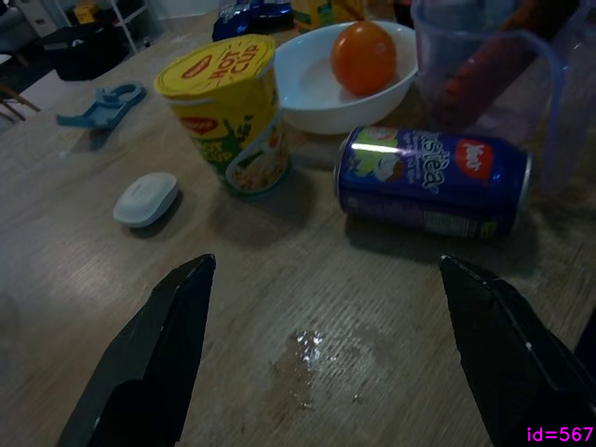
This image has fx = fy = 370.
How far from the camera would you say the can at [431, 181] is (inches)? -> around 9.0 inches
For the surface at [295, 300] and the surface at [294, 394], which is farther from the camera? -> the surface at [295, 300]
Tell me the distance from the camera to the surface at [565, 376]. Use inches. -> around 2.5 inches
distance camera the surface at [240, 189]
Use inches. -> around 12.7 inches
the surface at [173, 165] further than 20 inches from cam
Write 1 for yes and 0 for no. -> 0
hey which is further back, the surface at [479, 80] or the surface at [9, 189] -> the surface at [9, 189]
